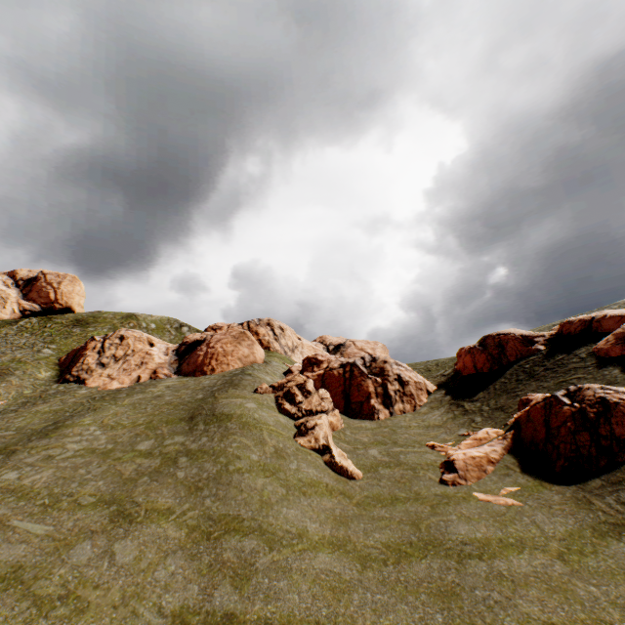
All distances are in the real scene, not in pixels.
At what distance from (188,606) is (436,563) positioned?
7460 millimetres

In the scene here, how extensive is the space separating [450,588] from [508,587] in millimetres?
1543

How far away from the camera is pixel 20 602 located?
8.48m

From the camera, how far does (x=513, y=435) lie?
1677cm

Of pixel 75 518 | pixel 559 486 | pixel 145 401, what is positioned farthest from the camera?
pixel 145 401

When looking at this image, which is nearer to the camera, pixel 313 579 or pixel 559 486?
pixel 313 579

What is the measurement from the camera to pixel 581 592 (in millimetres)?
8367

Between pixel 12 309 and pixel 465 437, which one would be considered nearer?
pixel 465 437

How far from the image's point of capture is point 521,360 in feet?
83.0

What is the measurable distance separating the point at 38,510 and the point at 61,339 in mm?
43408

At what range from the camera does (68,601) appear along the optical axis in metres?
8.64

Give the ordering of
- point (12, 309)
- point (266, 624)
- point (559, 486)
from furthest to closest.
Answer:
point (12, 309) → point (559, 486) → point (266, 624)

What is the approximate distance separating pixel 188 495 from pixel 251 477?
2664 millimetres

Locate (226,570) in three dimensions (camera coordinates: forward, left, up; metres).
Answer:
(9.79, 2.71, -8.09)

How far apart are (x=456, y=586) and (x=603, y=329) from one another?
21849 mm

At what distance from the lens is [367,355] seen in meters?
30.6

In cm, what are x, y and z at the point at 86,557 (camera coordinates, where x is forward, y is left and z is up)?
(999, 723, -782)

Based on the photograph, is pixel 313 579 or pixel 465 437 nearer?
pixel 313 579

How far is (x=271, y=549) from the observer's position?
34.7ft

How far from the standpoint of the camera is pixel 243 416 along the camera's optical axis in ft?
61.9

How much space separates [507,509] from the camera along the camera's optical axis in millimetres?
12266

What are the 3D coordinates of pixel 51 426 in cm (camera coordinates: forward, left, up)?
(1958, 1637, -713)

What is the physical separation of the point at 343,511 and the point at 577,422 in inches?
452
